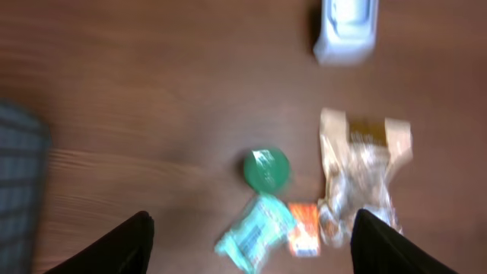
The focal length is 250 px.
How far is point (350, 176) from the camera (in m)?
0.425
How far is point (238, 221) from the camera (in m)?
0.414
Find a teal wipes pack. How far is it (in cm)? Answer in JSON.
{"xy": [259, 232], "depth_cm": 38.5}
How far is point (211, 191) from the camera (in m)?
0.415
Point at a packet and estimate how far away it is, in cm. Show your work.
Location: (303, 237)
Opposite edges: (293, 230), (318, 230)
Apparent size = 318 - 293 = 25 px
Real size ≈ 4.2 cm
Distance = focal length * real size / apparent size = 250 * 4.2 / 25 = 42.0 cm
